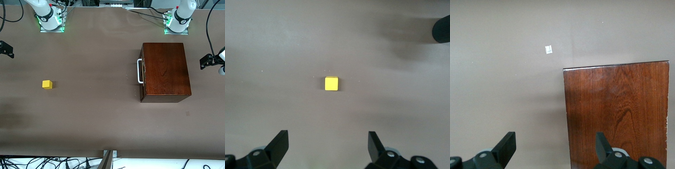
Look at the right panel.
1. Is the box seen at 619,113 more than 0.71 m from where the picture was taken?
No.
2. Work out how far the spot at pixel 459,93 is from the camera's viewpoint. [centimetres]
56.9 cm.
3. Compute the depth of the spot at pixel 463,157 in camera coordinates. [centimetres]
61.0 cm.
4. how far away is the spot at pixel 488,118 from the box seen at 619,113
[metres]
0.524 m.
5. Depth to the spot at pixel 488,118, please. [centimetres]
58.1 cm.
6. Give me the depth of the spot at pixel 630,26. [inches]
20.1 in.
